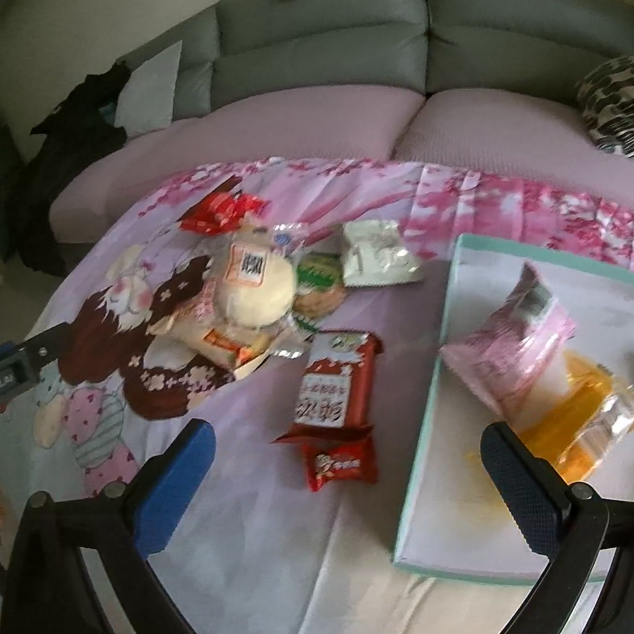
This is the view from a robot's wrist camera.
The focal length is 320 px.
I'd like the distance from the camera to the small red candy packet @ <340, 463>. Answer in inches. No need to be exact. 7 inches
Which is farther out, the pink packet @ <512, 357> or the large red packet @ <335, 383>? the large red packet
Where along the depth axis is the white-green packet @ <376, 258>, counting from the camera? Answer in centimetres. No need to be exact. 24 centimetres
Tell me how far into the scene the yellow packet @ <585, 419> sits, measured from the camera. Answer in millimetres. 119 millimetres
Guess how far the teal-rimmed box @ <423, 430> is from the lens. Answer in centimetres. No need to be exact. 16 centimetres
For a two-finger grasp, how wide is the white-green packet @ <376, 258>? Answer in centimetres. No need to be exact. 5 centimetres
